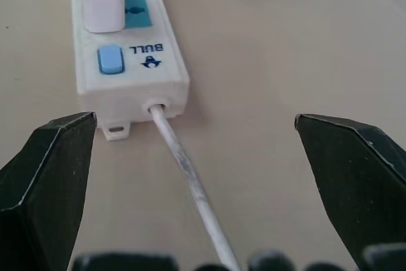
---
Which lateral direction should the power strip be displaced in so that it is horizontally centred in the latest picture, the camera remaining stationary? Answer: right
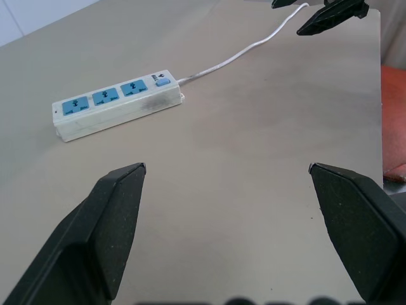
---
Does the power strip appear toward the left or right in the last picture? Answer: left
